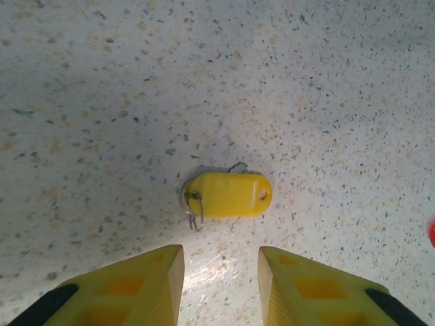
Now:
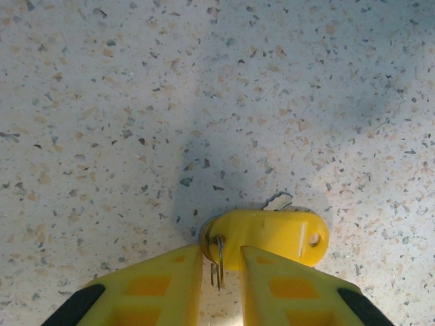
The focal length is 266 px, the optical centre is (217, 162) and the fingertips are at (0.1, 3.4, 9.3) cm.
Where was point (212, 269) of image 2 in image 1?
[190, 219]
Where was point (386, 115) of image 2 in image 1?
[310, 105]
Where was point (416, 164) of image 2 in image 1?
[329, 140]
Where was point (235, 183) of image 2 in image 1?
[207, 153]
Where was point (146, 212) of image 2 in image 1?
[140, 175]
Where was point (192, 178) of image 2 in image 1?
[175, 149]
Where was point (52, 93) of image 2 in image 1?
[61, 78]
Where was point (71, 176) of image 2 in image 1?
[79, 147]
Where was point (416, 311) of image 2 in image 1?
[330, 243]
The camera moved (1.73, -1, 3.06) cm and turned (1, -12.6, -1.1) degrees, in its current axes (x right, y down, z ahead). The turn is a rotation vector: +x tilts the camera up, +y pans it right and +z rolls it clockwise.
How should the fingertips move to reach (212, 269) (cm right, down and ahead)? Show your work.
In image 1: (190, 219)
Lens distortion: small
Corrected for the turn = (190, 219) rotated by (-1, 12.6, 1.1) degrees = (248, 224)
Parallax in y = 224 - 269 = -45 px
Pixels from centre = 224 - 162 = 62 px
Depth = (focal length · move down - pixels from centre · move ahead) / parallax = (266 · (-1) - 62 · 3.06) / (-45) = (-266 - 189.72) / (-45) = -455.72 / (-45) = 10.1 cm
Right of the camera = (x - centre x) · depth / focal length = (212 - 217) · 10.1 / 266 = -0.2 cm
Down from the camera = (y - centre y) · depth / focal length = (269 - 162) · 10.1 / 266 = 4.1 cm
Offset = (right, down, depth) - fingertips = (-0.2, 4.1, 10.1) - (0.1, 3.4, 9.3) = (-0.3, 0.7, 0.8) cm
Would the fingertips close on that exact spot? yes
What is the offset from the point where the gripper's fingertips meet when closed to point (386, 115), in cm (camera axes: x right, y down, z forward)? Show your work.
In image 1: (310, 105)
Lens distortion: small
Corrected for the turn = (310, 105) rotated by (-1, 12.6, 1.1) degrees = (383, 106)
Parallax in y = 106 - 115 = -9 px, too small to triangulate
Depth by eye ≈ 11.1 cm
Right of the camera ≈ 7.2 cm
Down from the camera ≈ -2.0 cm
Offset = (right, down, depth) - fingertips = (7.2, -2.0, 11.1) - (0.1, 3.4, 9.3) = (7.1, -5.4, 1.8) cm
Would the fingertips close on that exact spot? no
